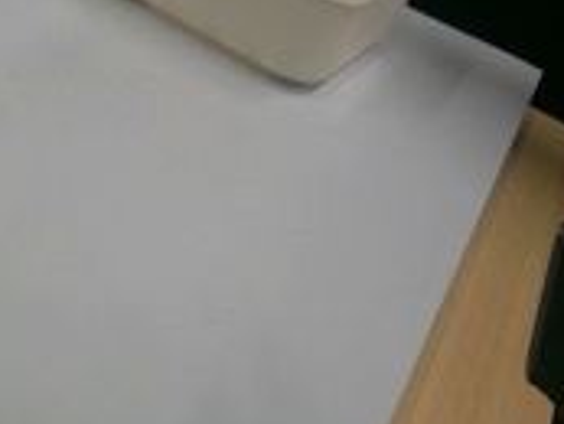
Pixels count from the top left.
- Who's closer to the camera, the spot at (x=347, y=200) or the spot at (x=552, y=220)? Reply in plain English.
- The spot at (x=347, y=200) is closer.
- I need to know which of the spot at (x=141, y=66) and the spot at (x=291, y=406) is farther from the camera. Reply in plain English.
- I'd go with the spot at (x=141, y=66).
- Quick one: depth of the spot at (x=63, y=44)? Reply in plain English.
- Roughly 317 mm.
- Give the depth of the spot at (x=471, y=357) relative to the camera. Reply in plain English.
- The camera is 292 mm from the spot at (x=471, y=357).
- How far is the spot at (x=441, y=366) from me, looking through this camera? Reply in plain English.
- I'd say 280 mm.
